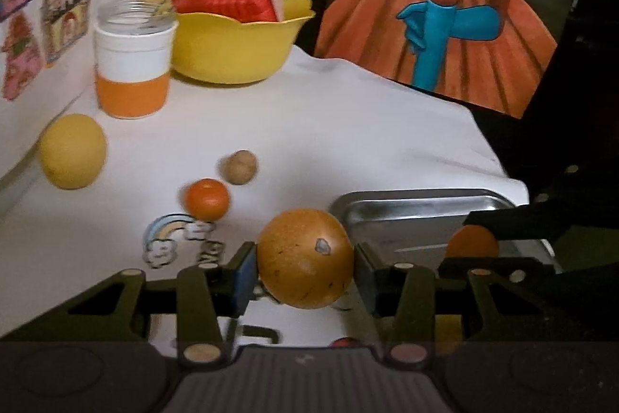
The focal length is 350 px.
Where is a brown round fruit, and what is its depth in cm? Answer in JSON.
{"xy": [239, 167], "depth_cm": 28.0}
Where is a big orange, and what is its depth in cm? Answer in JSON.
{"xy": [304, 258], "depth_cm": 14.4}
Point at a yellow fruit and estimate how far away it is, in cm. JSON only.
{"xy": [73, 158], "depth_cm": 21.8}
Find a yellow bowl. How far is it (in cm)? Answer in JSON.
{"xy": [235, 44], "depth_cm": 36.0}
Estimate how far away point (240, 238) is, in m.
0.247
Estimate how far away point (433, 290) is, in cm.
8.9
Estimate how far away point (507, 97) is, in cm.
82.4
